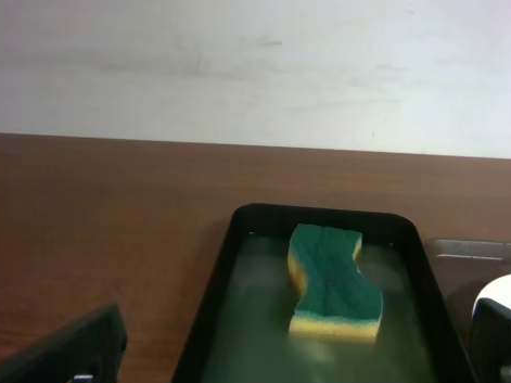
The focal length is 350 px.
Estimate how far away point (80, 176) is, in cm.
47.5
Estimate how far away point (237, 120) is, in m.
0.606
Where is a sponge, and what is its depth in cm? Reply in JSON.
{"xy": [339, 308], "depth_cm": 27.7}
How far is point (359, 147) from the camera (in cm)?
62.9
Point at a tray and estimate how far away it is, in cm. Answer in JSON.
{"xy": [242, 354], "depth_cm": 26.1}
